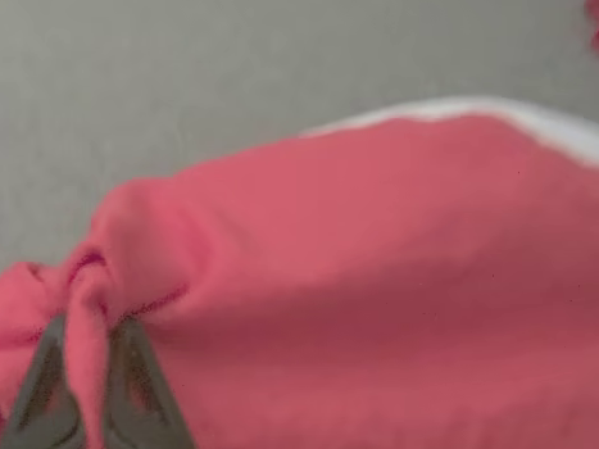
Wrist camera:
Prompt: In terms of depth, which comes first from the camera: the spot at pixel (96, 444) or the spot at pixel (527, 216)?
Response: spot at pixel (96, 444)

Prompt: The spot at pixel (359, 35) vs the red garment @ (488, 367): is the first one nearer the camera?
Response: Nope

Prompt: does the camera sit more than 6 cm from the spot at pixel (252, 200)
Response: Yep

